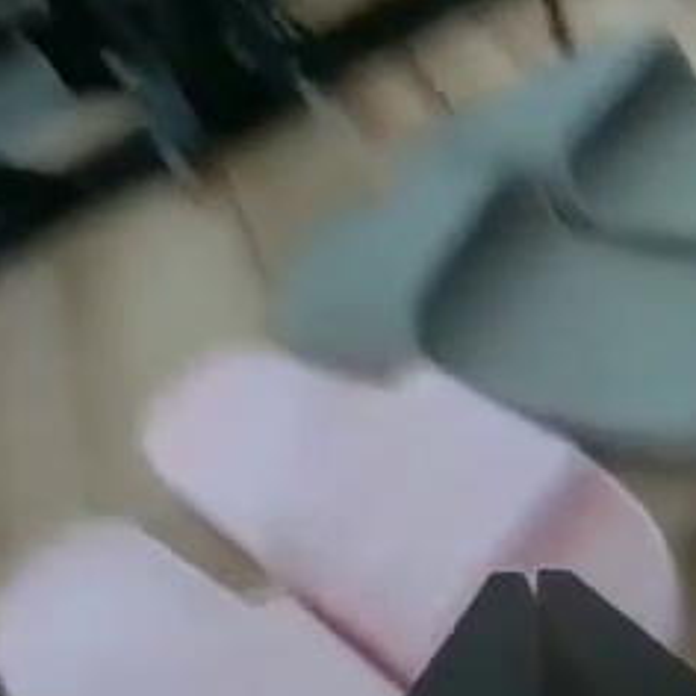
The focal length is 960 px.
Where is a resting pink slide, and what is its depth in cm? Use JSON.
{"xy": [390, 491], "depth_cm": 30.6}
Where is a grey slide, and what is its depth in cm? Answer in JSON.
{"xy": [653, 349], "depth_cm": 34.8}
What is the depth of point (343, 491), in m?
0.31
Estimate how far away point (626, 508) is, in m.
0.32
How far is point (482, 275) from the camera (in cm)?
38.2
